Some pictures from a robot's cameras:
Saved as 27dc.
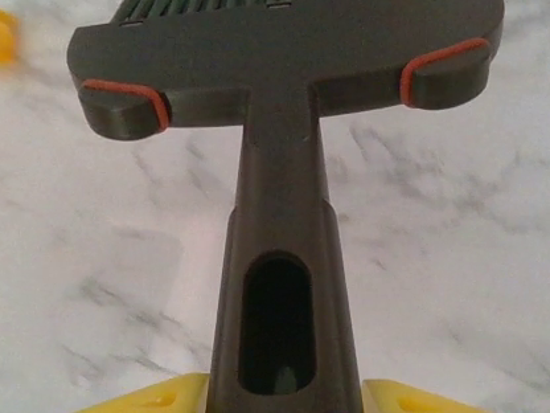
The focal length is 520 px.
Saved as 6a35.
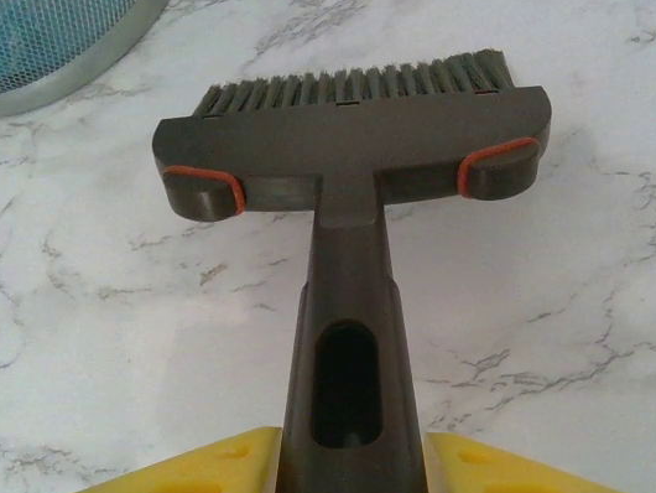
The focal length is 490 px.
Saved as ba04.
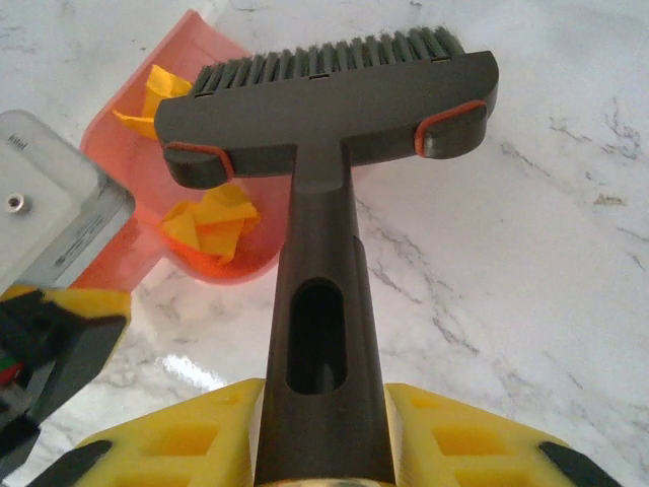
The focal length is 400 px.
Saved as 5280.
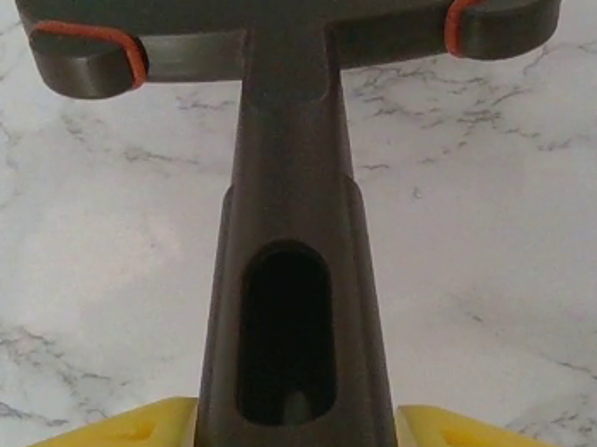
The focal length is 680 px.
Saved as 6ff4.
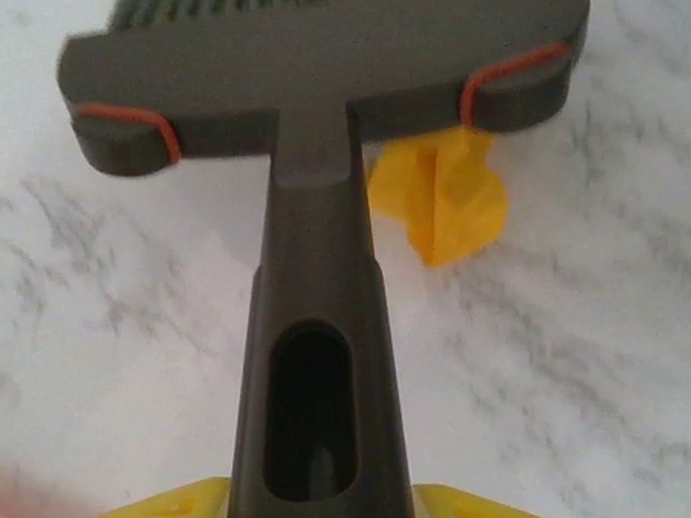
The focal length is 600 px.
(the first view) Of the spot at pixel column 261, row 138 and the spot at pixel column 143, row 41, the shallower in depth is the spot at pixel column 261, row 138.
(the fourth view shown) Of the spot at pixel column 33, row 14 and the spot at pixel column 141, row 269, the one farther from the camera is the spot at pixel column 141, row 269.
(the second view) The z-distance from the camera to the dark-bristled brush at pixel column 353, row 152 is 5.9 inches.
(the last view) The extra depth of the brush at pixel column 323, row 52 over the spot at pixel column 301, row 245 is 1.7 inches.
